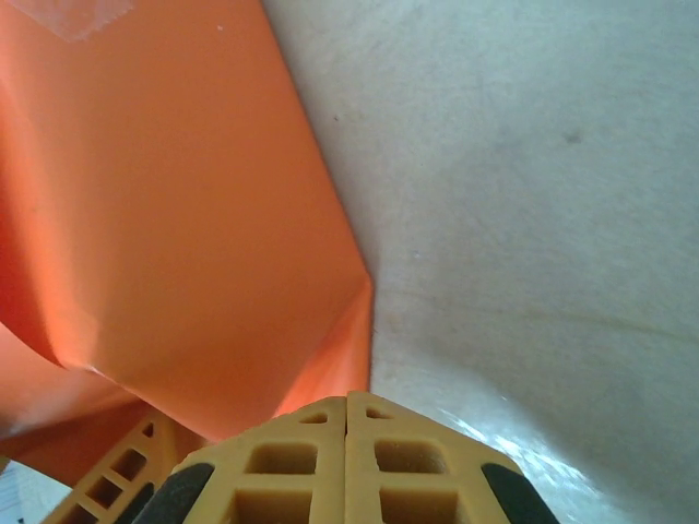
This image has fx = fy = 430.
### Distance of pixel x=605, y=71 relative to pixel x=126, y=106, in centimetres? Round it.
Around 9 cm.

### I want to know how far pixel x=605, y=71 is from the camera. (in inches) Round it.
3 in.

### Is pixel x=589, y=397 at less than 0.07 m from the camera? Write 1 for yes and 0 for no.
0

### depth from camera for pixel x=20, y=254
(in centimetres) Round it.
That's 7 cm.

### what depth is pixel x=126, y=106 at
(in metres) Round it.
Estimated at 0.08 m.

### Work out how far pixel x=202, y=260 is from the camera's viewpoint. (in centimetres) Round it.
Pixel x=202, y=260 sits about 9 cm away.

